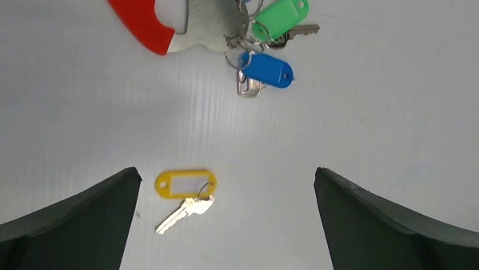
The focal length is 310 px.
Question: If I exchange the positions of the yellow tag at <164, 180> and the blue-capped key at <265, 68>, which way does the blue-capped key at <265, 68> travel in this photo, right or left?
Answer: left

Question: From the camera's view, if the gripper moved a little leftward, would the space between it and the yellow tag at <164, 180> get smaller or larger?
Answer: smaller

